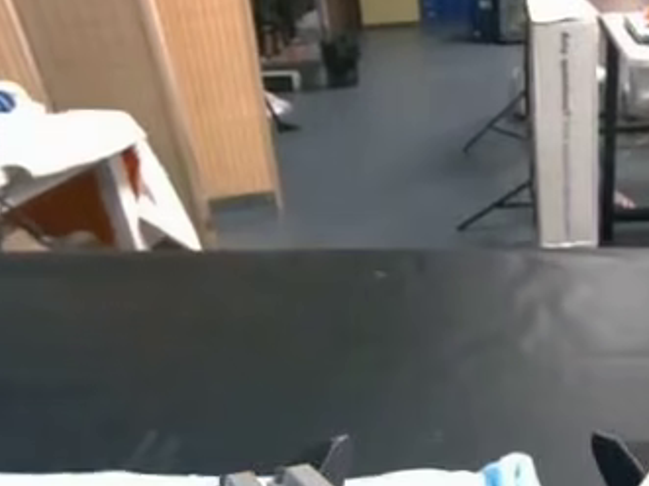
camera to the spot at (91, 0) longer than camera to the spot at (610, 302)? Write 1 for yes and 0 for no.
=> 1
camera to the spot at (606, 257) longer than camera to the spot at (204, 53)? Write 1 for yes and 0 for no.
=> 0
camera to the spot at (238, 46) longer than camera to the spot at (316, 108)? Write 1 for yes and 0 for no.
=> 0
